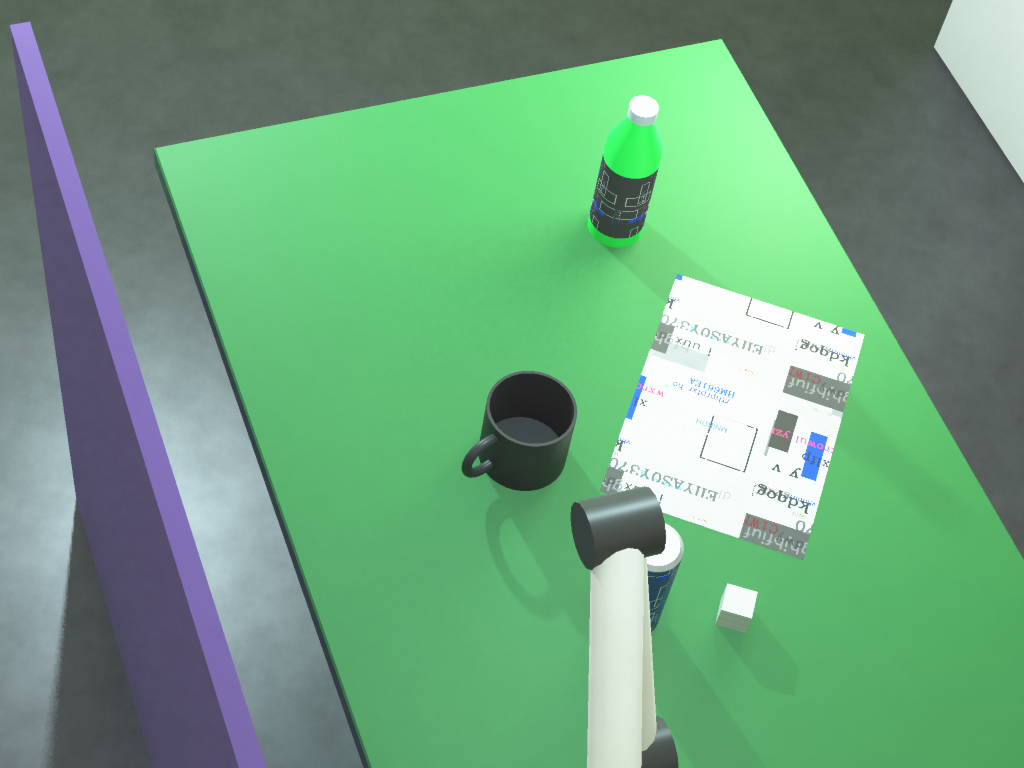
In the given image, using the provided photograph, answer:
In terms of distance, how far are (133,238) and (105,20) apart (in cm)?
46.3

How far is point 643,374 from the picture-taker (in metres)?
1.969

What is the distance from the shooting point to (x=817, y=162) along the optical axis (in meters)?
3.108

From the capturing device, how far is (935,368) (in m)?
2.889

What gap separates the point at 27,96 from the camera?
1.865m

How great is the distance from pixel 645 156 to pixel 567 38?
1303 mm

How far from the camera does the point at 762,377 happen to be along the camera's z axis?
1984 millimetres

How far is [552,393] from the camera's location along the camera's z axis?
1870mm

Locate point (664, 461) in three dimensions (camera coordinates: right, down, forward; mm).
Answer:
(153, 78, 1909)

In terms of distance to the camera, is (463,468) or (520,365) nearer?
(463,468)

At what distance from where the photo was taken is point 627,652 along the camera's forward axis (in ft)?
4.609

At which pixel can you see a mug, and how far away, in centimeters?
[525,421], 191.4 centimeters

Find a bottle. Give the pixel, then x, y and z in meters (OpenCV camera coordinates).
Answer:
(627, 176), at (0.120, -0.215, 1.970)

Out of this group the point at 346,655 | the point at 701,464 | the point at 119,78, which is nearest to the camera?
the point at 346,655

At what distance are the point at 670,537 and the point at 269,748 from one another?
2.964 feet

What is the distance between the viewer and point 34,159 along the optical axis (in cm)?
195.9

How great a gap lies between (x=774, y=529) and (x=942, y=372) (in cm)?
109.5

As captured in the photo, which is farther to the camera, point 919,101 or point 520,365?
point 919,101

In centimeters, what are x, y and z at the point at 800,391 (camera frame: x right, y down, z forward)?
(30.0, 0.8, 197.9)
